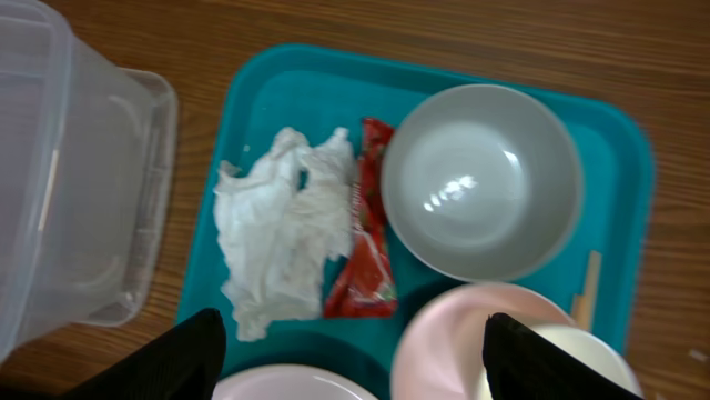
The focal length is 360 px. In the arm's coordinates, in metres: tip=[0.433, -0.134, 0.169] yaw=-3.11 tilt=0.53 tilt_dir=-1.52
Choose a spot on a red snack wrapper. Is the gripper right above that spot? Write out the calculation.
Red snack wrapper: at (368, 227)
Spot straight below the gripper: (356, 268)
Offset right in the picture ~ 0.008 m
Offset up in the picture ~ 0.027 m
Picture right, in the arm's axes = (cos(yaw), sin(yaw)) = (cos(-3.11), sin(-3.11)) = (-1.000, -0.032)
Picture up, in the arm's axes = (-sin(yaw), cos(yaw)) = (0.032, -1.000)
Move = offset right * picture right + offset up * picture up = 0.008 * (-1.000, -0.032) + 0.027 * (0.032, -1.000) = (-0.007, -0.027) m
New position = tip + move = (0.433, -0.134) + (-0.007, -0.027) = (0.426, -0.161) m
Distance to move = sqrt((-0.007)**2 + (-0.027)**2) = 0.028 m
Lined up (within 0.02 m)? 0.028 >= 0.02, so no
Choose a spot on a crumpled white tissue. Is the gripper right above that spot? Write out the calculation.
Crumpled white tissue: at (277, 227)
Spot straight below the gripper: (356, 268)
Offset right in the picture ~ -0.050 m
Offset up in the picture ~ 0.027 m
Picture right, in the arm's axes = (cos(yaw), sin(yaw)) = (cos(-3.11), sin(-3.11)) = (-1.000, -0.032)
Picture up, in the arm's axes = (-sin(yaw), cos(yaw)) = (0.032, -1.000)
Move = offset right * picture right + offset up * picture up = -0.050 * (-1.000, -0.032) + 0.027 * (0.032, -1.000) = (0.051, -0.025) m
New position = tip + move = (0.433, -0.134) + (0.051, -0.025) = (0.484, -0.159) m
Distance to move = sqrt(0.051**2 + (-0.025)**2) = 0.057 m
Lined up (within 0.02 m)? 0.057 >= 0.02, so no
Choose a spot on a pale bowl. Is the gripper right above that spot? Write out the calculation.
Pale bowl: at (478, 182)
Spot straight below the gripper: (356, 268)
Offset right in the picture ~ 0.088 m
Offset up in the picture ~ 0.059 m
Picture right, in the arm's axes = (cos(yaw), sin(yaw)) = (cos(-3.11), sin(-3.11)) = (-1.000, -0.032)
Picture up, in the arm's axes = (-sin(yaw), cos(yaw)) = (0.032, -1.000)
Move = offset right * picture right + offset up * picture up = 0.088 * (-1.000, -0.032) + 0.059 * (0.032, -1.000) = (-0.086, -0.062) m
New position = tip + move = (0.433, -0.134) + (-0.086, -0.062) = (0.347, -0.196) m
Distance to move = sqrt((-0.086)**2 + (-0.062)**2) = 0.106 m
Lined up (within 0.02 m)? 0.106 >= 0.02, so no
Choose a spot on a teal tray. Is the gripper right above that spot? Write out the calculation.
Teal tray: at (277, 77)
Spot straight below the gripper: (356, 268)
Offset right in the picture ~ -0.061 m
Offset up in the picture ~ 0.140 m
Picture right, in the arm's axes = (cos(yaw), sin(yaw)) = (cos(-3.11), sin(-3.11)) = (-1.000, -0.032)
Picture up, in the arm's axes = (-sin(yaw), cos(yaw)) = (0.032, -1.000)
Move = offset right * picture right + offset up * picture up = -0.061 * (-1.000, -0.032) + 0.140 * (0.032, -1.000) = (0.065, -0.138) m
New position = tip + move = (0.433, -0.134) + (0.065, -0.138) = (0.498, -0.272) m
Distance to move = sqrt(0.065**2 + (-0.138)**2) = 0.153 m
Lined up (within 0.02 m)? 0.153 >= 0.02, so no
